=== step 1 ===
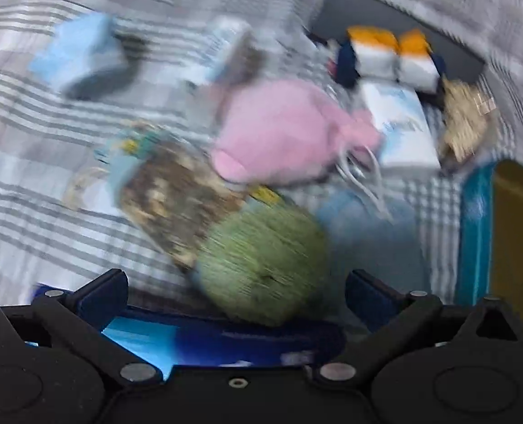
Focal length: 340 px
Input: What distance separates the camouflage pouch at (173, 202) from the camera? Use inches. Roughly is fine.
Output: 7
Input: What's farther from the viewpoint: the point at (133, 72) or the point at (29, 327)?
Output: point at (133, 72)
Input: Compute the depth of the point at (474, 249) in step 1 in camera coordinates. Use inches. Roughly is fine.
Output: 8
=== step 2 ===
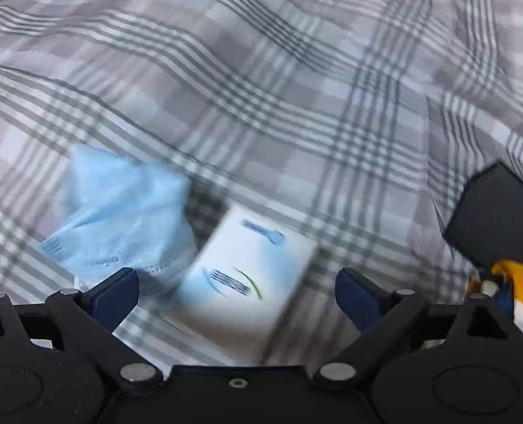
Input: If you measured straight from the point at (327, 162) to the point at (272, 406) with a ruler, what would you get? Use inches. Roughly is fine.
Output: 8
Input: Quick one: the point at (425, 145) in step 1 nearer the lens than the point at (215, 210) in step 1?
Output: no
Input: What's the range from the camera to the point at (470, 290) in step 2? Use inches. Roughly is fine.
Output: 7
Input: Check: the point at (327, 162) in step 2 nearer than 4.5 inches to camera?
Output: no
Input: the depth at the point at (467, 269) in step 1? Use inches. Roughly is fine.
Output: 8
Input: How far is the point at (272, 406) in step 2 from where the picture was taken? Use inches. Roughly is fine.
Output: 2
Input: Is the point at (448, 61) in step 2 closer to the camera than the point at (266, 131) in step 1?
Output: no
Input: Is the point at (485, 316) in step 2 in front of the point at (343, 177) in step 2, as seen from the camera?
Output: yes
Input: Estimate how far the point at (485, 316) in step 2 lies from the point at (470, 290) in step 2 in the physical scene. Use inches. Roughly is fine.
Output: 5
